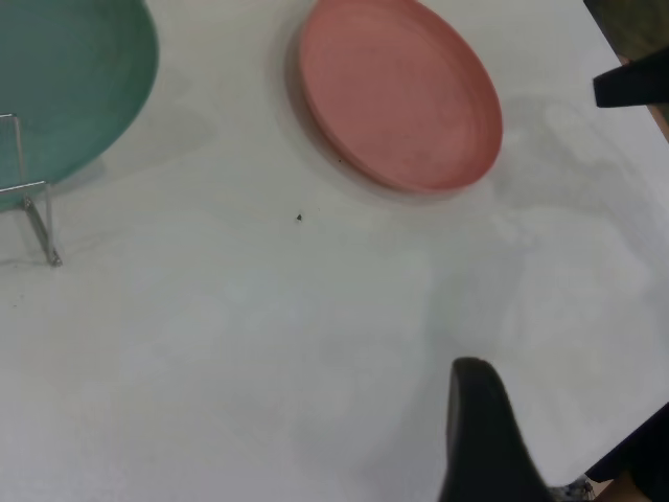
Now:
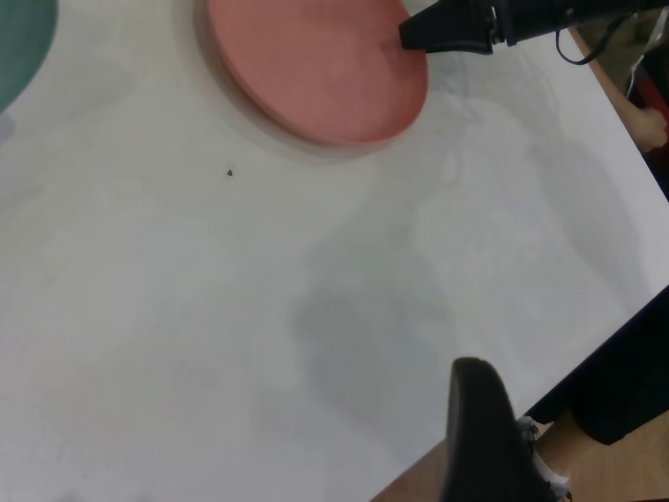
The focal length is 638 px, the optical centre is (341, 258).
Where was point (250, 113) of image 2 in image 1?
[328, 160]
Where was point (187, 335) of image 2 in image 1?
[261, 373]
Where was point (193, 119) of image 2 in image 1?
[275, 165]
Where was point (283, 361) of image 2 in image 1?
[351, 405]
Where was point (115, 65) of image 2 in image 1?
[206, 112]
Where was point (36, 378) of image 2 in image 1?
[119, 408]
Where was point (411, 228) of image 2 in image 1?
[481, 277]
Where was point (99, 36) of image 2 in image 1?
[193, 85]
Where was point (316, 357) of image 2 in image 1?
[383, 402]
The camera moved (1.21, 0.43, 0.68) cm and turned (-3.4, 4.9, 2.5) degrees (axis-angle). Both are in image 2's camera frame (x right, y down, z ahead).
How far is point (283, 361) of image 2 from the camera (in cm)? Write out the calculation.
Same point in image 1: (351, 405)
Lens distortion: small
Without the rotation = (351, 405) rotated by (3.4, -4.9, -2.5) degrees = (302, 366)
Shift in x = 302 - 283 = 19 px
Pixels from centre = 302 - 341 = -39 px
Depth = (focal length · move right - pixels from centre · move ahead) / shift = (638 · 1.21 - (-39) · 0.68) / 19 = (771.98 - (-26.52)) / 19 = 798.5 / 19 = 42.0 cm
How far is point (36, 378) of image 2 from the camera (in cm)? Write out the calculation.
Same point in image 1: (119, 408)
Lens distortion: small
Without the rotation = (119, 408) rotated by (3.4, -4.9, -2.5) degrees = (65, 384)
Shift in x = 65 - 36 = 29 px
Pixels from centre = 65 - 341 = -276 px
Depth = (focal length · move right - pixels from centre · move ahead) / shift = (638 · 1.21 - (-276) · 0.68) / 29 = (771.98 - (-187.68)) / 29 = 959.66 / 29 = 33.1 cm
